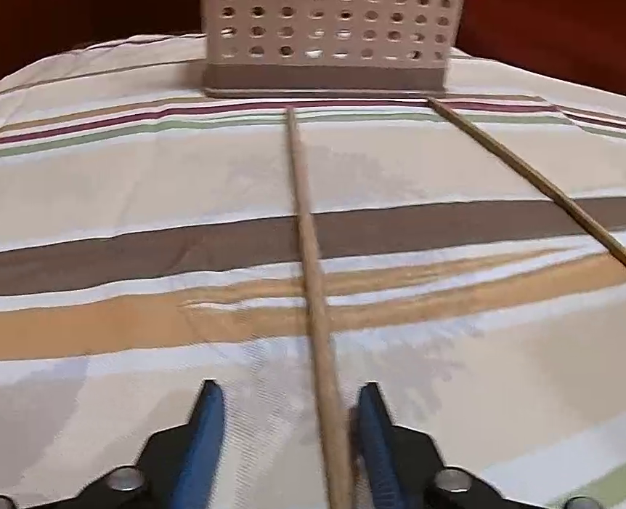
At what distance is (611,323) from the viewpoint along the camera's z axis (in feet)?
0.53

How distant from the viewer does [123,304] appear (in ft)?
0.50

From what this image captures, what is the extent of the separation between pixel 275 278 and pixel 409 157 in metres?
0.12

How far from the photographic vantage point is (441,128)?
0.28 meters

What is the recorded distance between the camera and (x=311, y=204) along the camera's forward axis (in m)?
0.20

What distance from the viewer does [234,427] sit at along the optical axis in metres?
0.12

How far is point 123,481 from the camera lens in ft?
0.23

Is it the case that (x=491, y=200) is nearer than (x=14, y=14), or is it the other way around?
(x=491, y=200)

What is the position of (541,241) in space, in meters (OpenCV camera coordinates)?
(0.111, -0.008, 0.198)

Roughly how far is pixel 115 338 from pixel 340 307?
0.262 feet

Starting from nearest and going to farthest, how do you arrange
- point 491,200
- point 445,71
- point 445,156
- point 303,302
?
point 303,302, point 491,200, point 445,156, point 445,71

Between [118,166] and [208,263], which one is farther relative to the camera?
[118,166]

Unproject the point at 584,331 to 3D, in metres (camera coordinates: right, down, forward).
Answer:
(0.111, 0.029, 0.157)

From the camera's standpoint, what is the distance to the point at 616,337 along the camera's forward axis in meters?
0.15

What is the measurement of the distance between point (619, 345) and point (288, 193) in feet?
0.54

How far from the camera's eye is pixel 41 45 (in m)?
0.70

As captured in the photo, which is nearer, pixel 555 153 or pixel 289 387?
pixel 289 387

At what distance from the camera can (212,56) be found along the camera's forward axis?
0.917 ft

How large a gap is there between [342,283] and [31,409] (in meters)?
0.12

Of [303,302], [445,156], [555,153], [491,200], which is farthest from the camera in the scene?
[555,153]

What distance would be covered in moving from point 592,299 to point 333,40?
0.22 metres

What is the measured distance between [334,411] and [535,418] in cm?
6.8

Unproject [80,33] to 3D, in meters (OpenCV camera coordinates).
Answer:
(-0.493, -0.489, 0.794)
